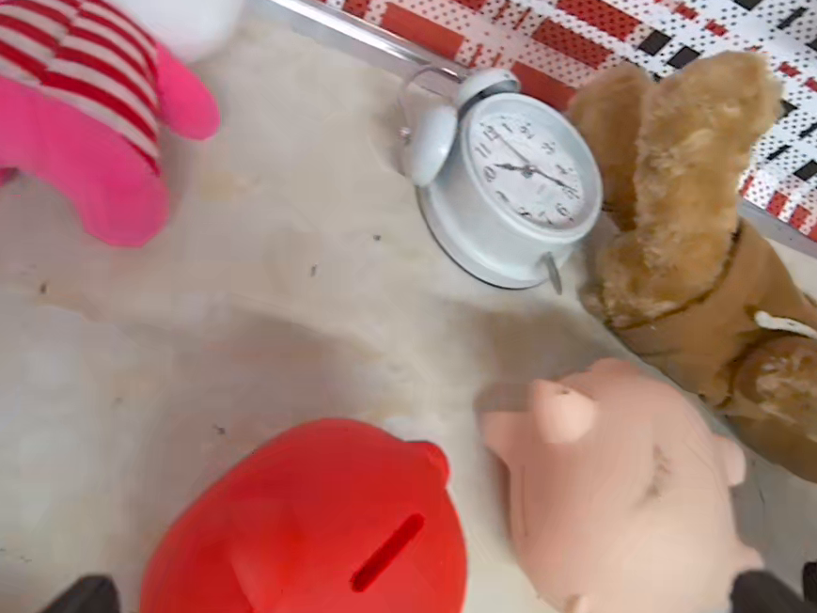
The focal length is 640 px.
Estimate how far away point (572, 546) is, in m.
0.278
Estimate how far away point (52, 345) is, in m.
0.281
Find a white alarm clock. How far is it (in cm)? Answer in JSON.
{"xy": [502, 170], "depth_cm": 39.9}
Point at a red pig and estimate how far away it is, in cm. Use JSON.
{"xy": [308, 573], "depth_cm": 19.2}
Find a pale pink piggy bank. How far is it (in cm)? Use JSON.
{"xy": [634, 554], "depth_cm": 26.7}
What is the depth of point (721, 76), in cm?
32.3
